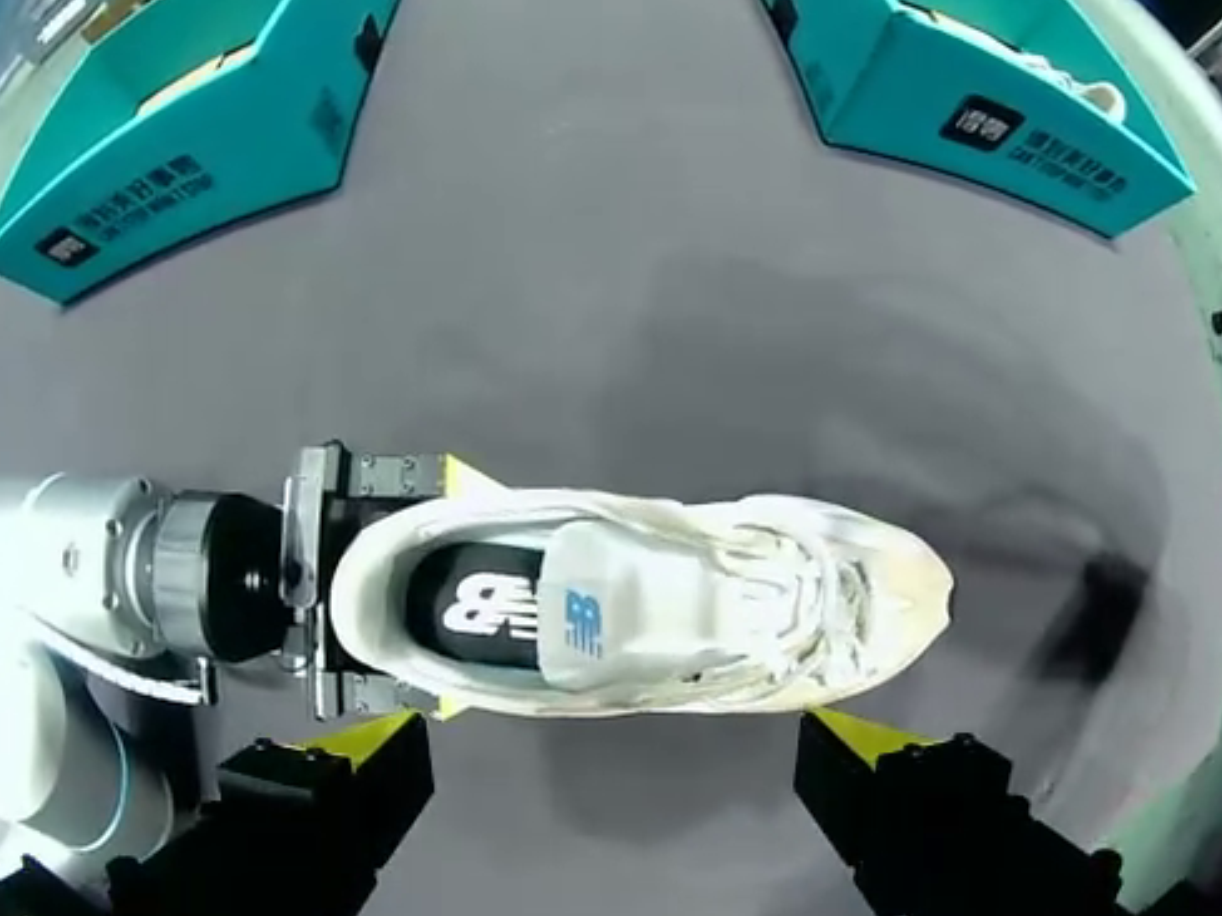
In the real world, how wide is the shoe at [653, 608]?

3.2 inches

So how far away from us is the shoe at [653, 608] in this picture?

7.9 inches

